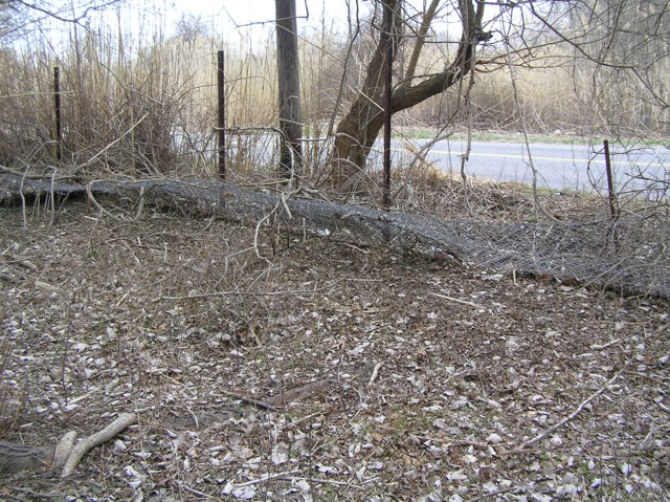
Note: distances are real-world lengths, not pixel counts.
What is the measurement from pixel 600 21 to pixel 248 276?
2941mm

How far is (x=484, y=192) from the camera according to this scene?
5332 millimetres

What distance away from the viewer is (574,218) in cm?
427

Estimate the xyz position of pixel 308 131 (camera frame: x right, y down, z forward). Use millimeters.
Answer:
(-207, -924, 5000)

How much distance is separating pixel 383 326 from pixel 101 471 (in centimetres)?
147

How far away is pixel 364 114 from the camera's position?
16.3 ft

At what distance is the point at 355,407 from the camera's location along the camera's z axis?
241 centimetres

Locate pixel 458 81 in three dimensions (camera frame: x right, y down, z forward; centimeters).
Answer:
(88, -122, 465)

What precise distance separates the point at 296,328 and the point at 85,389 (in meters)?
0.98

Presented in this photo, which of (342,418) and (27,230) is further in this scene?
(27,230)

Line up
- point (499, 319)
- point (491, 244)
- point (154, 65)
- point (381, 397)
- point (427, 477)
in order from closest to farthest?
point (427, 477) → point (381, 397) → point (499, 319) → point (491, 244) → point (154, 65)

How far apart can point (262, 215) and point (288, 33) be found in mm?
1596

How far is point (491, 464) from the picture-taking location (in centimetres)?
209

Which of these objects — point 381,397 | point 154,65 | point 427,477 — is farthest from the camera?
point 154,65

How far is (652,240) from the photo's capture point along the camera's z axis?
3434 millimetres

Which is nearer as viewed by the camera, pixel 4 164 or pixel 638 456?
pixel 638 456

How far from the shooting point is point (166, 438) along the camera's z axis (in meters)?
2.20

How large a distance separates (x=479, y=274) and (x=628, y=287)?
0.77 m

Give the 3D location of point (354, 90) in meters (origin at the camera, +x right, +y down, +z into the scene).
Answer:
(0.14, -1.19, 4.81)

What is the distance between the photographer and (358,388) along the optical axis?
254cm

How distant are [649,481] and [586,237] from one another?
73.0 inches

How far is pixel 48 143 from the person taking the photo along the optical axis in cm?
512

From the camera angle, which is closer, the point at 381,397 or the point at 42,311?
the point at 381,397
